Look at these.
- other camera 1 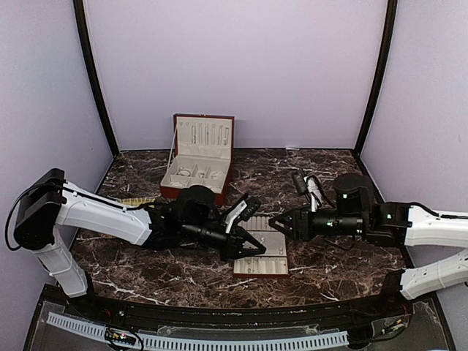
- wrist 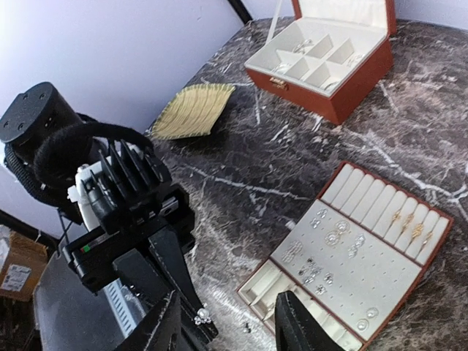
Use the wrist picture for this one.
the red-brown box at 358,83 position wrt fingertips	19 centimeters to the right, 7 centimeters up, 29 centimeters forward
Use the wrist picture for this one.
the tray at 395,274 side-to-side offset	16 centimeters to the right
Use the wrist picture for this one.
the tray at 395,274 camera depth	19 centimeters
